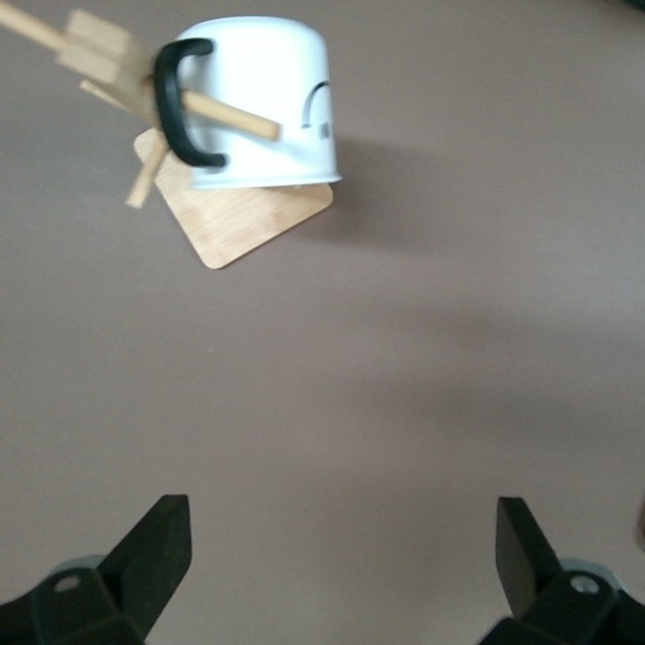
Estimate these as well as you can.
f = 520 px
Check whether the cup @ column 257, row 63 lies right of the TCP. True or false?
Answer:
false
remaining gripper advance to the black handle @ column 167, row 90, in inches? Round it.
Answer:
4 in
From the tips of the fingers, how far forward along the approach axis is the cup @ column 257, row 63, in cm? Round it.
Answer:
12 cm
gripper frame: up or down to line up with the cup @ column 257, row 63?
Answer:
up
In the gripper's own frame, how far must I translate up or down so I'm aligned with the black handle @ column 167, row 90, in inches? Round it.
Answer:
up 7 in
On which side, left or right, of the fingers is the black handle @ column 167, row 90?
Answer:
left
